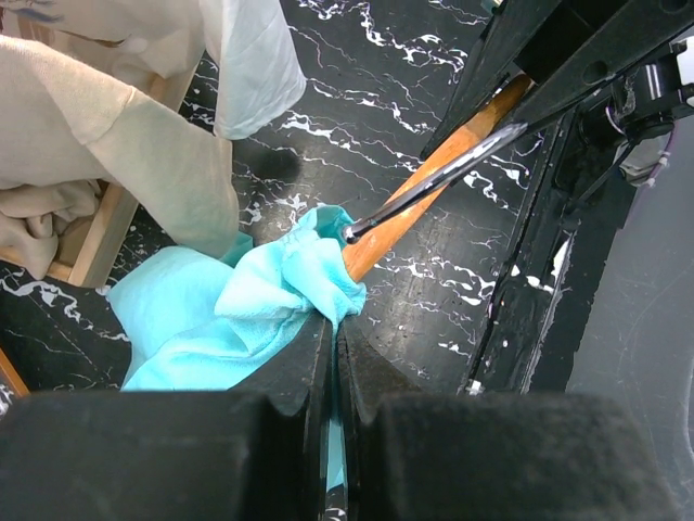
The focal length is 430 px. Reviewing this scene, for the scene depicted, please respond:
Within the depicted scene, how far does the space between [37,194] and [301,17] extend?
1.255 feet

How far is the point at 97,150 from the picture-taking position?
213 mm

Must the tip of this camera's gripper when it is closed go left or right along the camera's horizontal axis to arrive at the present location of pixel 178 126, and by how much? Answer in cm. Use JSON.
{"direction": "left", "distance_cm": 9.4}

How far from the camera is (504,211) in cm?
55.6

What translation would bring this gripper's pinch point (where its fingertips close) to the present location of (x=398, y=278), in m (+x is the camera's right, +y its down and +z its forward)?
(0.076, 0.000, 0.385)

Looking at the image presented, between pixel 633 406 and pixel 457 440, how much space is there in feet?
2.189

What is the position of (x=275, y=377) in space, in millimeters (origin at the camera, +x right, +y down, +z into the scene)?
(-13, 23, 85)

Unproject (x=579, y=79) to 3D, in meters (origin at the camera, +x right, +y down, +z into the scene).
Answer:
(0.102, -0.077, 0.177)

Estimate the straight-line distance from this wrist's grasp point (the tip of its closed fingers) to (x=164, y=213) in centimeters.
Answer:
19.0

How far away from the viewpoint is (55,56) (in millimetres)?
169

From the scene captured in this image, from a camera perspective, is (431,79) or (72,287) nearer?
(72,287)

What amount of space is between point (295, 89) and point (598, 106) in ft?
1.298

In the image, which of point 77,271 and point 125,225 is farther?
point 125,225

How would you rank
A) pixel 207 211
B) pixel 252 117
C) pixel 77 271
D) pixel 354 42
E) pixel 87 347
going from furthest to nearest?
pixel 354 42
pixel 87 347
pixel 77 271
pixel 252 117
pixel 207 211

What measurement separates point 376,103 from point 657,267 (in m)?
0.440

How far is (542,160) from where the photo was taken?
0.568 metres

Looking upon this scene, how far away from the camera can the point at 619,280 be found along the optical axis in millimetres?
564

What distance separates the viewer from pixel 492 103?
20.7 centimetres

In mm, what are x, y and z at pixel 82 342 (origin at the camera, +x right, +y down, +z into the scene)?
(-299, 92, 491)

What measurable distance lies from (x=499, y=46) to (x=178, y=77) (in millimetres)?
424

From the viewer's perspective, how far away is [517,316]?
1.794 feet

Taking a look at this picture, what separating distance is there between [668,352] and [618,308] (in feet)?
0.299

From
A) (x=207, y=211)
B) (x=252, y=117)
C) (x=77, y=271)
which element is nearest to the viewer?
(x=207, y=211)

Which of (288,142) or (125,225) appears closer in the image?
(125,225)

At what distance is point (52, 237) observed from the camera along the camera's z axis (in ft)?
1.358

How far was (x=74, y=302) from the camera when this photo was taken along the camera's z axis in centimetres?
49.4

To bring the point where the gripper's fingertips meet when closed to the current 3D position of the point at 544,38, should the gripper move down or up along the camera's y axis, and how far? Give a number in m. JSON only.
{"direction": "up", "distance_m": 0.129}
